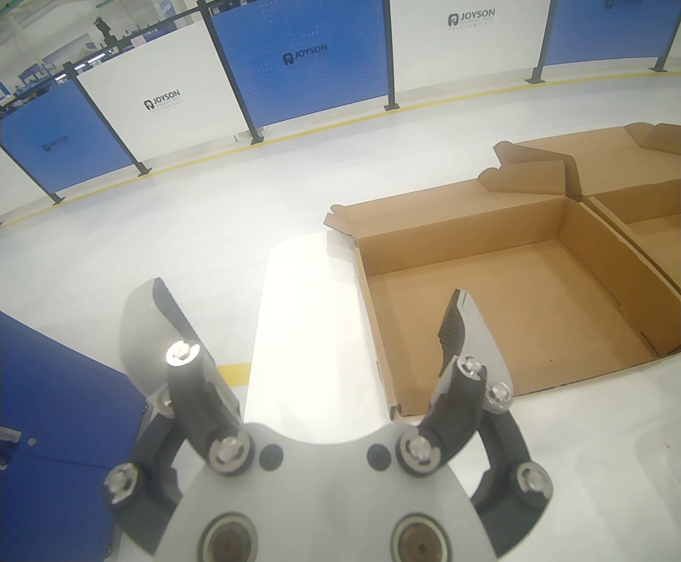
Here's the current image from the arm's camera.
Q: Any idea how far the point at (312, 90) is from the point at (155, 189)?
A: 0.98 m
B: 1.83 m
C: 0.52 m
A: B
Q: distance from camera to the point at (312, 90)?
A: 4.30 m
B: 2.18 m
C: 1.11 m
D: 8.47 m
A: B
Q: Does the point at (155, 189) appear closer to the camera than the point at (476, 156) in this picture?
A: No
B: Yes
A: A
